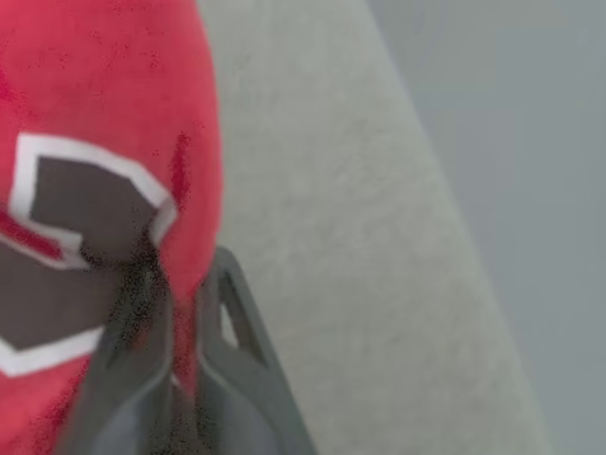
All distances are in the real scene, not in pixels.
Measure the straight-line distance from the spot at [318, 303] to the spot at [292, 296].
about 0.7 cm
Measure how far the spot at [333, 83] and the spot at [316, 226] are from each other.
about 4.6 cm
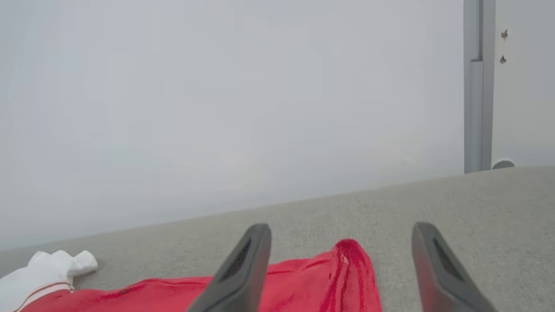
Measure the straight-line distance from the pale wall near [163, 60] to the spot at [439, 114].
about 43.2 cm
Measure how far the spot at [554, 39] and the spot at [17, 204] are from each other.
about 92.9 cm
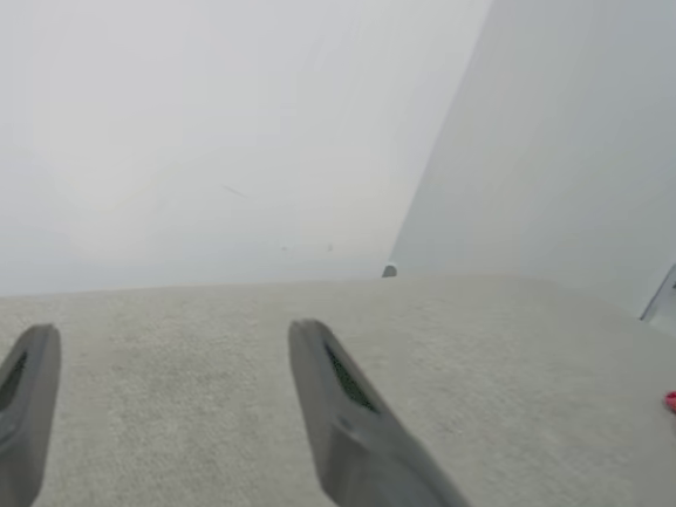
Measure the straight-line distance from the spot at [282, 416] to the spot at [229, 323].
about 8.0 cm
Measure how far the spot at [377, 470] and the spot at [632, 474] are from each other.
about 30.0 cm
